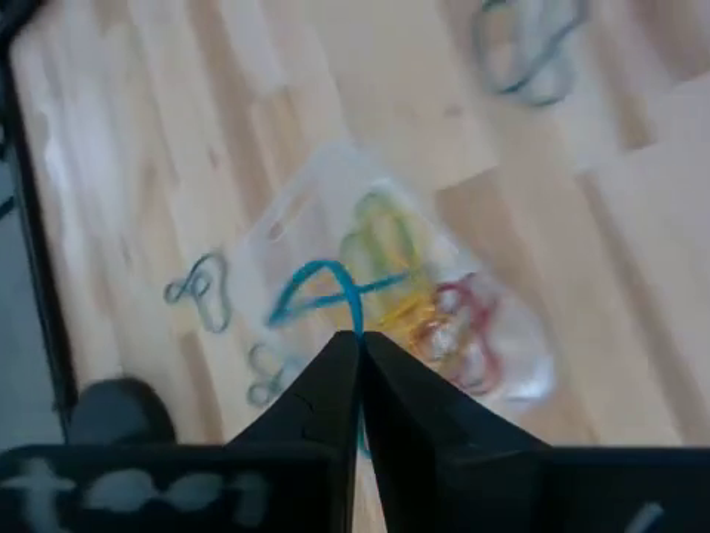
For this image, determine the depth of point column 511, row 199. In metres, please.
In camera coordinates, point column 511, row 199 has a depth of 0.328 metres.
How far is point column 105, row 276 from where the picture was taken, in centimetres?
Relative to the camera, point column 105, row 276 sits at a depth of 52.7 centimetres.
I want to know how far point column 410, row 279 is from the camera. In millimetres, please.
Point column 410, row 279 appears at a camera distance of 360 millimetres.
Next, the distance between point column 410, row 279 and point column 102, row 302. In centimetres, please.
The distance from point column 410, row 279 to point column 102, row 302 is 37.4 centimetres.
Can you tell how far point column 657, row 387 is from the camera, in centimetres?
Point column 657, row 387 lies at roughly 29.2 centimetres from the camera.
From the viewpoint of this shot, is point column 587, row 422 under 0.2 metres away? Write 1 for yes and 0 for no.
0
